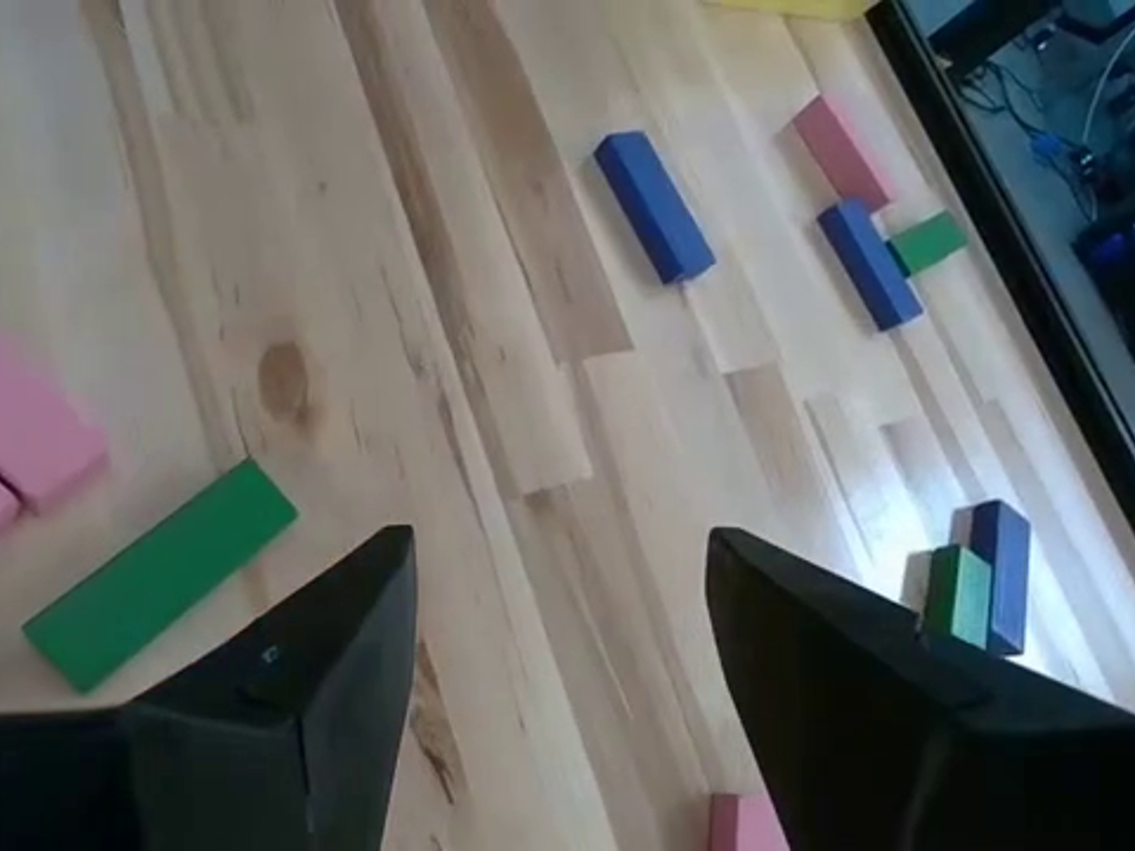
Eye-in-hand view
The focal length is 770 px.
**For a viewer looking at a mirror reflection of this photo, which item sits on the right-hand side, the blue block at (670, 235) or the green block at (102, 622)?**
the green block

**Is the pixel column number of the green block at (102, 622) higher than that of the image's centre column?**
no

